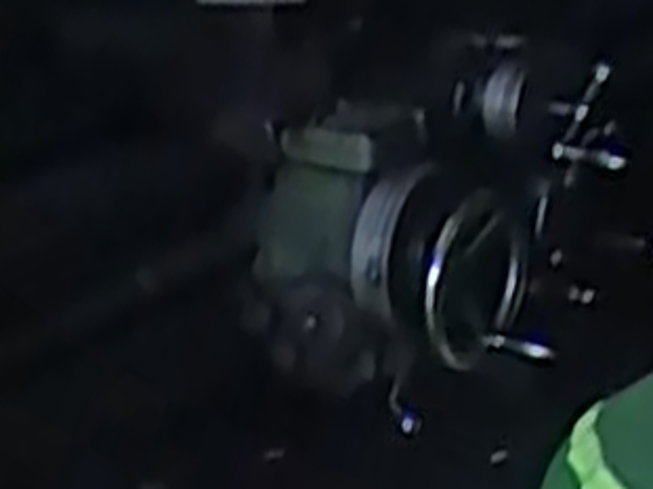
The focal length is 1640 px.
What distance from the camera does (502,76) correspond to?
172.3 cm

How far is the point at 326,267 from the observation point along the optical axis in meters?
1.770

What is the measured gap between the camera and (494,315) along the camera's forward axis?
1.862m

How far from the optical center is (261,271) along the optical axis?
1.844 metres

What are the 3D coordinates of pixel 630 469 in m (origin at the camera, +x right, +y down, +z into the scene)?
(0.329, 0.244, 1.801)

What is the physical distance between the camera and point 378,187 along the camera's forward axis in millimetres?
1796

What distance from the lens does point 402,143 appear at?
1791 millimetres

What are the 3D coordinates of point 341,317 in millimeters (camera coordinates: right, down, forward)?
(16, 80, 1794)

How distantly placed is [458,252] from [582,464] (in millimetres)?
270

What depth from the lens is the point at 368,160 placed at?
1.747 metres

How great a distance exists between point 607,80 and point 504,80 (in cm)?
18.3

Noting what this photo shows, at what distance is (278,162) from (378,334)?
0.218 metres

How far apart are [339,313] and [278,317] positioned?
10.6cm

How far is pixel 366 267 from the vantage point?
1761 mm

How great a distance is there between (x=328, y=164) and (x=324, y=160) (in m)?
0.013

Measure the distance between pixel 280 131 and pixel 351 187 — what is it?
0.350 ft

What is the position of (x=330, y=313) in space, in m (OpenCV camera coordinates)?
(0.004, 0.076, 1.803)

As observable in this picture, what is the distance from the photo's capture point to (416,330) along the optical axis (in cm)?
176.6
